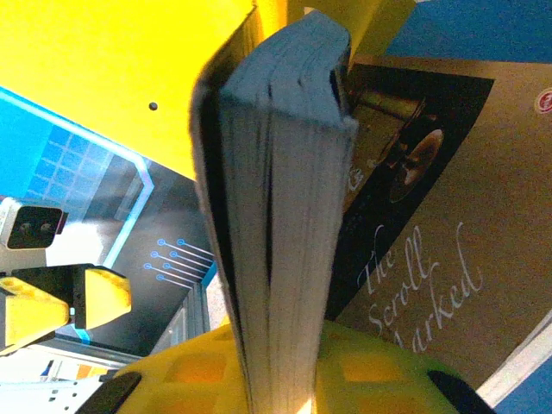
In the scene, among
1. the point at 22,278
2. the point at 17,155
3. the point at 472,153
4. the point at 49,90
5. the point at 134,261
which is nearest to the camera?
the point at 472,153

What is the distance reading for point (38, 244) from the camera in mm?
310

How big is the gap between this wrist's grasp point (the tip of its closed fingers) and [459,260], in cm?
7.0

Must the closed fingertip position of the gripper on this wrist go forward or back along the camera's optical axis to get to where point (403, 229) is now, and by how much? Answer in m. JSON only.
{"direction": "forward", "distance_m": 0.055}

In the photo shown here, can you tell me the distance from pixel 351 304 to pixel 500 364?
0.226ft

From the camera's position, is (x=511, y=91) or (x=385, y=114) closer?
(x=511, y=91)

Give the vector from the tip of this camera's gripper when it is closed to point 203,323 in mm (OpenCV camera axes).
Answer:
(-156, 204, 616)

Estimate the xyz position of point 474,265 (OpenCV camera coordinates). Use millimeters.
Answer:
(67, 18, 113)

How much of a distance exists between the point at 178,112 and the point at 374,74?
5.36 inches

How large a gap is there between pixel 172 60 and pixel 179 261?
0.645 meters

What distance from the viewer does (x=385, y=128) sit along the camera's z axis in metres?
0.187

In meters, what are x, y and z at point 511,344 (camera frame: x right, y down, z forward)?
(0.067, 0.039, 0.096)

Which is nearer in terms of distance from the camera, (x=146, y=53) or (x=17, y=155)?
(x=146, y=53)

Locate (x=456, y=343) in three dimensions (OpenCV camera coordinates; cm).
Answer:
(5.9, 4.4, 11.0)

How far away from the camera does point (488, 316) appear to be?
104 millimetres

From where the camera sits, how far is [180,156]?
0.254m

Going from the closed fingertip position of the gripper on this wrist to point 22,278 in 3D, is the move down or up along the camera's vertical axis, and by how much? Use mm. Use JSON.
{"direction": "down", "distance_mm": 25}

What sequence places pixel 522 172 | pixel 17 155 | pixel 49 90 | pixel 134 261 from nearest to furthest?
pixel 522 172
pixel 49 90
pixel 17 155
pixel 134 261

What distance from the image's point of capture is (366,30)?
0.820 ft

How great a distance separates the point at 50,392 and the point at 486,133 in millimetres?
632

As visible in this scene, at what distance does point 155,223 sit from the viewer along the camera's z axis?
29.47 inches

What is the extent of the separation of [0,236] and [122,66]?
0.195 metres

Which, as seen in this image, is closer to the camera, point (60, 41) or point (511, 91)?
point (511, 91)

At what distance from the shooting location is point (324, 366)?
65mm

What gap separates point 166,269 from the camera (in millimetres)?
808

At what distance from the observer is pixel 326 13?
0.749 feet

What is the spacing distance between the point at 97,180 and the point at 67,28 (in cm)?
53.1
